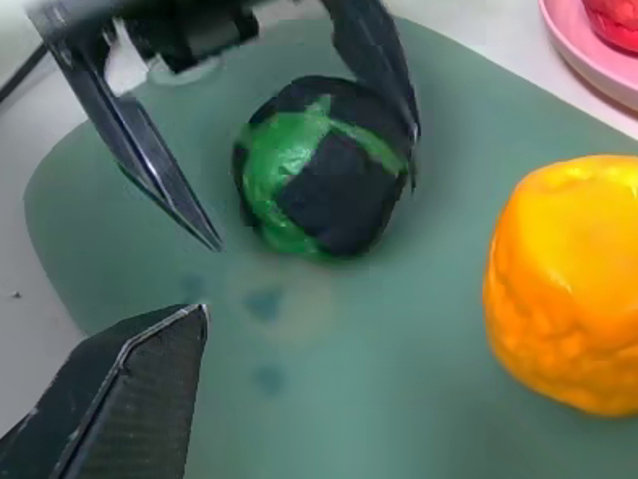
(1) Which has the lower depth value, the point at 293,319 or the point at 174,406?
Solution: The point at 174,406
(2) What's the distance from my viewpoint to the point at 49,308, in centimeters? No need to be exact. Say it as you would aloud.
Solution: Twenty-four centimetres
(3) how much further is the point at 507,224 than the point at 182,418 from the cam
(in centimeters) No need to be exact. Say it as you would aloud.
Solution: Eight centimetres
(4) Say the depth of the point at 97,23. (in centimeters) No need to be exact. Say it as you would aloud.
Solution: Nineteen centimetres
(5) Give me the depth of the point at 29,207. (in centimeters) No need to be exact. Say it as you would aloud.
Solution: Twenty-eight centimetres
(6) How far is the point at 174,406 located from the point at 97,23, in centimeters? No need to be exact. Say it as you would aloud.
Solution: Fifteen centimetres
